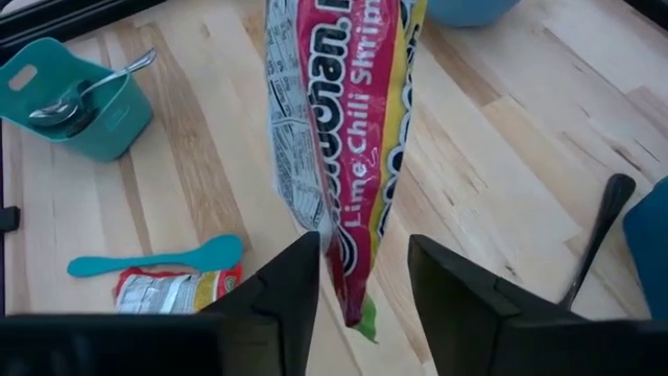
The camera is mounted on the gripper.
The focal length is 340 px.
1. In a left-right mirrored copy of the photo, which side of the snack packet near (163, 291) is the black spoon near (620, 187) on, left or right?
left
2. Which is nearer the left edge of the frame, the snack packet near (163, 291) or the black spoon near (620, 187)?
the snack packet
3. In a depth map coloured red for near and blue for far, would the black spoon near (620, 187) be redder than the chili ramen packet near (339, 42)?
no
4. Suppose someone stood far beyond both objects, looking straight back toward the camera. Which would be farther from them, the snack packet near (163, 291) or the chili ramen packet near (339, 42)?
the chili ramen packet
